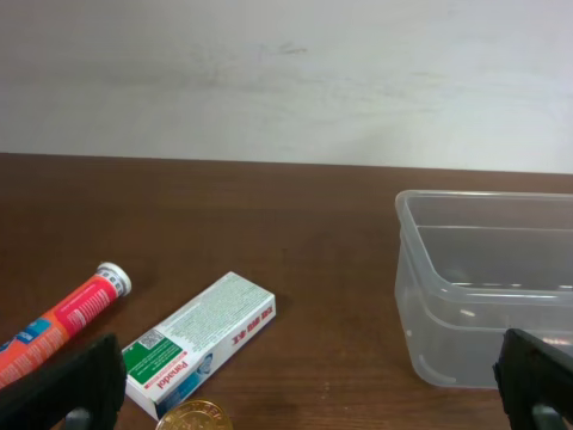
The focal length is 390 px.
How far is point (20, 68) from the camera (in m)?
0.573
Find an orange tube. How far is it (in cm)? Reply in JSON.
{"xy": [25, 351], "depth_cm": 26.9}
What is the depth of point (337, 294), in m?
0.367
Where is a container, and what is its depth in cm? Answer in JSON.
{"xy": [554, 264], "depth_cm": 36.3}
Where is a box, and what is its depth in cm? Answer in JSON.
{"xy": [177, 354], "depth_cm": 26.7}
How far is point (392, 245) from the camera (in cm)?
43.8
